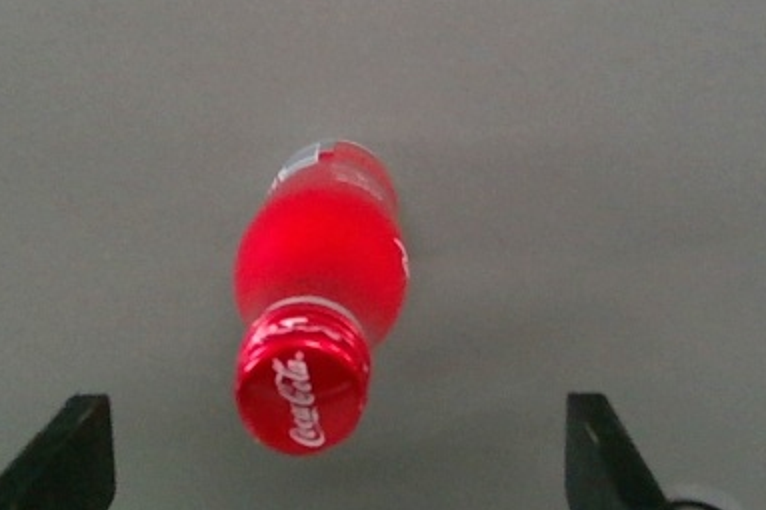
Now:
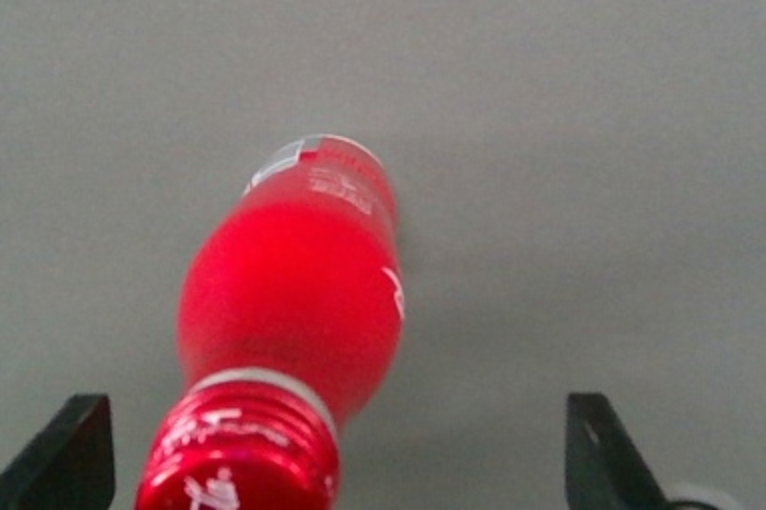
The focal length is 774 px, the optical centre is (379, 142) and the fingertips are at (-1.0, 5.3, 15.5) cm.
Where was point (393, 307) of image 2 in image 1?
[402, 269]
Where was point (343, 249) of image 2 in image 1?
[363, 223]
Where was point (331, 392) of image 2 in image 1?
[363, 319]
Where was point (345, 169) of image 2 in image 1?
[357, 166]
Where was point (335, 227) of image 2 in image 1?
[355, 207]
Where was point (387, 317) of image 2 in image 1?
[398, 275]
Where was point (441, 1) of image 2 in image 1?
[435, 17]
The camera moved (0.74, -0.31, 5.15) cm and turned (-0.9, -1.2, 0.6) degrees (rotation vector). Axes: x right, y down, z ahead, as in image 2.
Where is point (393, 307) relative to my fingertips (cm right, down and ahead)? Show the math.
Match in image 1: (402, 269)
Lens distortion: small
Corrected for the turn = (402, 269) rotated by (0.9, 1.2, -0.6) degrees = (419, 256)
Disparity in y = 256 - 307 = -51 px
Pixels from centre = 256 - 142 = 114 px
Depth = (focal length · move down - pixels from centre · move ahead) / disparity = (774 · (-0.31) - 114 · 5.15) / (-51) = (-239.94 - 587.1) / (-51) = -827.04 / (-51) = 16.2 cm
Right of the camera = (x - centre x) · depth / focal length = (393 - 379) · 16.2 / 774 = 0.3 cm
Down from the camera = (y - centre y) · depth / focal length = (307 - 142) · 16.2 / 774 = 3.5 cm
Offset = (right, down, depth) - fingertips = (0.3, 3.5, 16.2) - (-1.0, 5.3, 15.5) = (1.3, -1.8, 0.7) cm
If I closed now, would that point be between the fingertips? maybe
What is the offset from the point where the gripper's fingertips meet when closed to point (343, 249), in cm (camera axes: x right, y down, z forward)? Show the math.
Match in image 1: (363, 223)
Lens distortion: small
Corrected for the turn = (363, 223) rotated by (0.9, 1.2, -0.6) degrees = (380, 211)
Disparity in y = 211 - 249 = -38 px
Pixels from centre = 211 - 142 = 69 px
Depth = (focal length · move down - pixels from centre · move ahead) / disparity = (774 · (-0.31) - 69 · 5.15) / (-38) = (-239.94 - 355.35) / (-38) = -595.29 / (-38) = 15.7 cm
Right of the camera = (x - centre x) · depth / focal length = (343 - 379) · 15.7 / 774 = -0.7 cm
Down from the camera = (y - centre y) · depth / focal length = (249 - 142) · 15.7 / 774 = 2.2 cm
Offset = (right, down, depth) - fingertips = (-0.7, 2.2, 15.7) - (-1.0, 5.3, 15.5) = (0.3, -3.1, 0.2) cm
If I closed now, would that point be between the fingertips? no
